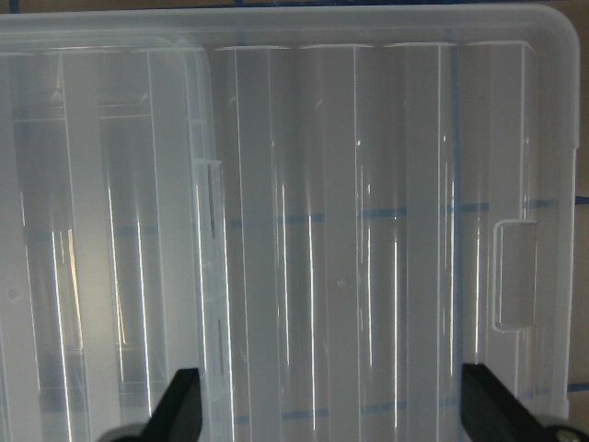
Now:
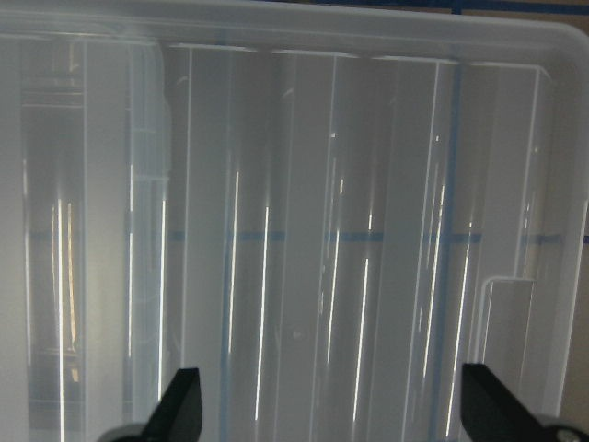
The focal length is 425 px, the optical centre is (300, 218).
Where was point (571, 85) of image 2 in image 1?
[552, 56]
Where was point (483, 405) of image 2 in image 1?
on the gripper
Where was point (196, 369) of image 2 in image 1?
on the gripper
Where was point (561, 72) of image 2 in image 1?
[544, 46]
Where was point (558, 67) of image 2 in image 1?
[540, 42]
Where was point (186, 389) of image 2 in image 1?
on the gripper
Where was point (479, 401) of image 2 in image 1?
on the gripper
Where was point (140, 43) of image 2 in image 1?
[191, 50]
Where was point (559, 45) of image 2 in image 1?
[539, 24]
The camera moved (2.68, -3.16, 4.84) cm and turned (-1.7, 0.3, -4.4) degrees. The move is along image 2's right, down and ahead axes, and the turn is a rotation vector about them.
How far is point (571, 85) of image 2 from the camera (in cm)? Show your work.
Match in image 1: (552, 56)
Lens distortion: small
With the camera's turn undone = (552, 56) rotated by (1.7, -0.3, 4.4) degrees = (564, 62)
Parallax in y = 62 - 85 = -23 px
Pixels from centre = 62 - 218 = -156 px
Depth = (focal length · move down - pixels from centre · move ahead) / parallax = (425 · (-3.16) - (-156) · 4.84) / (-23) = (-1343 - (-755.04)) / (-23) = -587.96 / (-23) = 25.6 cm
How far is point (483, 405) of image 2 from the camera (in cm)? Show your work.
Match in image 1: it moves with the camera, so can't triangulate
Depth by eye ≈ 12.8 cm
